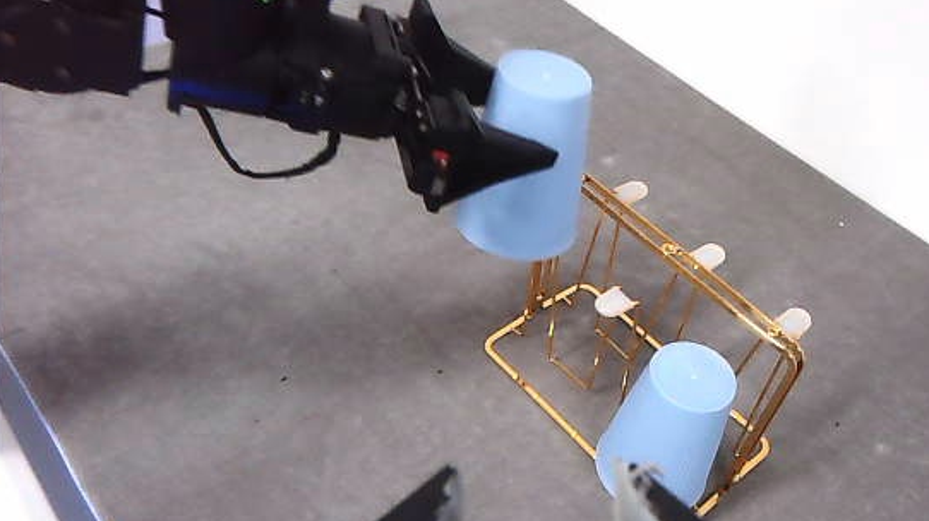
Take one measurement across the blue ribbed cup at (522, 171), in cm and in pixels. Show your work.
Physical span ≈ 13.1 cm
Opposite edges: (511, 257), (539, 49)
Span in pixels = √((539 − 511)² + (257 − 49)²) = 210 px
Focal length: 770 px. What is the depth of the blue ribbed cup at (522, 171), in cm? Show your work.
Depth = focal length × physical span / span in pixels = 770 × 13.1 / 210 = 48.0 cm
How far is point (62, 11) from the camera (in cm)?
35.4
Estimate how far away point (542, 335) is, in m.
0.675
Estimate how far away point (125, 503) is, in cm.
52.6
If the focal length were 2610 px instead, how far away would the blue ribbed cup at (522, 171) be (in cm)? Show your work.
Depth = focal length × physical span / span in pixels = 2610 × 13.1 / 210 = 162.8 cm
